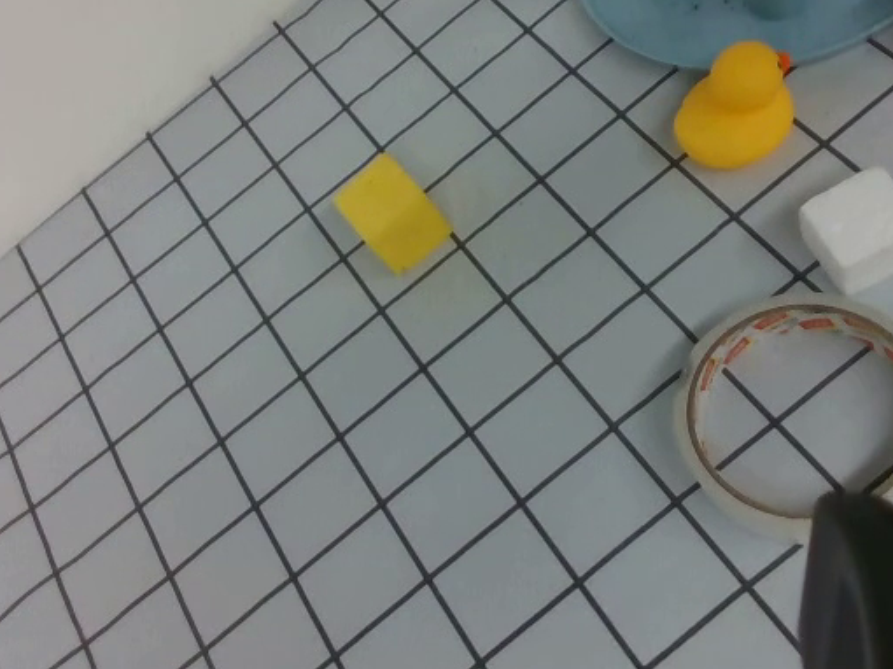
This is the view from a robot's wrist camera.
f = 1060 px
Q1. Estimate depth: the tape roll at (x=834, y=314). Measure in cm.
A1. 40.3 centimeters.

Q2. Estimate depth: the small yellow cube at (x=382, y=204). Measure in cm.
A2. 48.4 centimeters.

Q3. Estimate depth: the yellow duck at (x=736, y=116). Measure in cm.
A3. 44.9 centimeters.

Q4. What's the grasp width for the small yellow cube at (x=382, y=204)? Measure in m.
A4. 0.035 meters.

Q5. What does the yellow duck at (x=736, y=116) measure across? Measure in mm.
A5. 55 millimeters.

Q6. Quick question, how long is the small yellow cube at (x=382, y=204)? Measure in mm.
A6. 49 millimeters.

